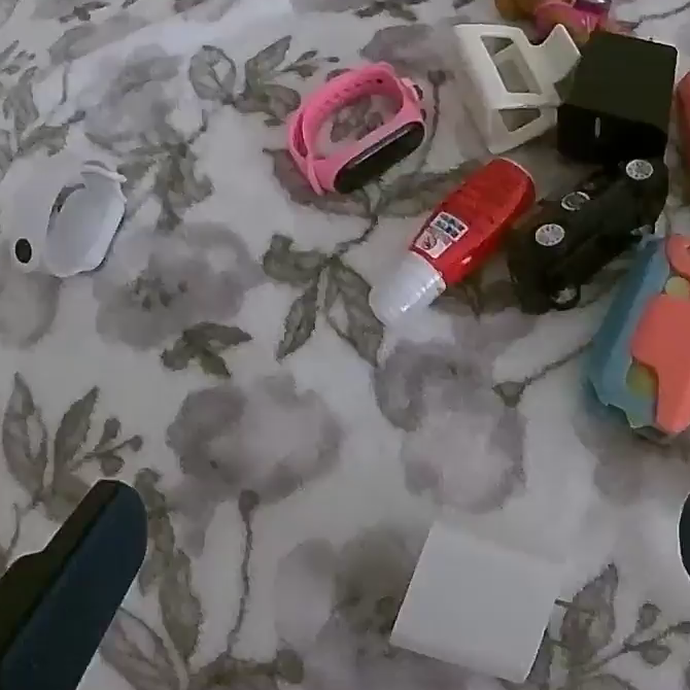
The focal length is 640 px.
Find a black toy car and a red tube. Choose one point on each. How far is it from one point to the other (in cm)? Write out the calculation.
Black toy car: pixel (593, 236), depth ≈ 21.0 cm
Red tube: pixel (464, 238), depth ≈ 22.1 cm
Offset across the image ≈ 4.4 cm
Depth offset = 22.1 - 21.0 = 1.1 cm
Straight-line distance = sqrt(offset across the image^2 + depth offset^2) = sqrt(4.4^2 + 1.1^2) = 4.5 cm
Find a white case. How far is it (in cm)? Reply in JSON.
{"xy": [73, 217], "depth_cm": 25.9}
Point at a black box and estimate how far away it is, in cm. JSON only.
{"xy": [619, 94], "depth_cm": 21.8}
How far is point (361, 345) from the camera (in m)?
0.229
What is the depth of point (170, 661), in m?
0.186
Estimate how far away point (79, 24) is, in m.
0.335
